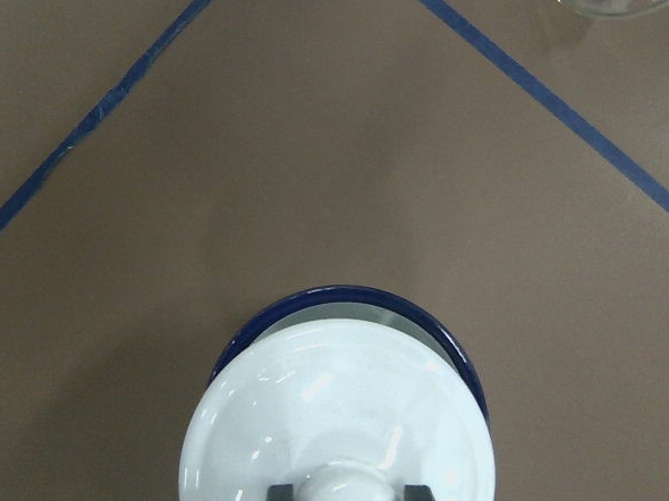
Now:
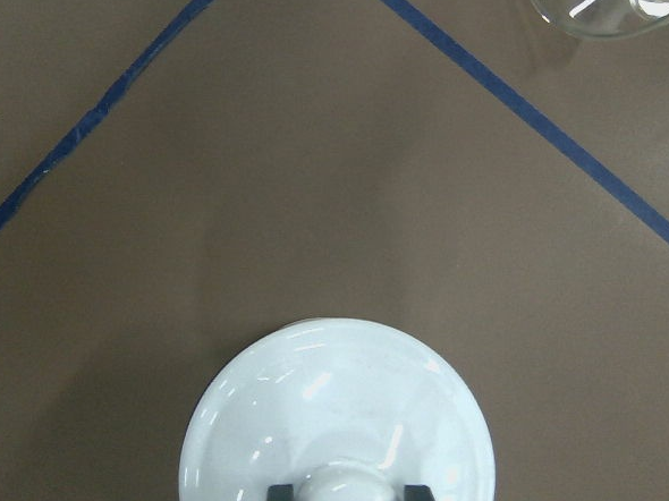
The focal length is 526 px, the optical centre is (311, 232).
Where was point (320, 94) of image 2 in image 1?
[335, 73]
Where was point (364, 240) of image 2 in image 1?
[378, 216]
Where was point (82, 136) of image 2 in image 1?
[104, 114]
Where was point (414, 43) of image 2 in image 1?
[428, 23]
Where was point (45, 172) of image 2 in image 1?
[69, 149]
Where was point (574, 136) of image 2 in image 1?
[584, 114]
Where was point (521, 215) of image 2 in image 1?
[531, 192]
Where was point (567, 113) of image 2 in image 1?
[578, 92]
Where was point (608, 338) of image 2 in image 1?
[616, 312]
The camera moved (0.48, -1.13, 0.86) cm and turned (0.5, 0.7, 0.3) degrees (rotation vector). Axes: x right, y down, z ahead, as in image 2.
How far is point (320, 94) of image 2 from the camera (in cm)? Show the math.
In image 1: (335, 73)
Lens distortion: small
Corrected for the turn = (335, 73) rotated by (-0.5, -0.7, -0.3) degrees = (328, 78)
Disparity in y = 78 - 94 = -16 px
Pixels from centre = 78 - 232 = -154 px
Depth = (focal length × move down - pixels from centre × move ahead) / disparity = (526 × (-1.13) - (-154) × 0.86) / (-16) = (-594.38 - (-132.44)) / (-16) = -461.94 / (-16) = 28.9 cm
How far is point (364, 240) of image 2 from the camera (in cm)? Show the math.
In image 1: (378, 216)
Lens distortion: small
Corrected for the turn = (378, 216) rotated by (-0.5, -0.7, -0.3) degrees = (371, 220)
Disparity in y = 220 - 240 = -20 px
Pixels from centre = 220 - 232 = -12 px
Depth = (focal length × move down - pixels from centre × move ahead) / disparity = (526 × (-1.13) - (-12) × 0.86) / (-20) = (-594.38 - (-10.32)) / (-20) = -584.06 / (-20) = 29.2 cm
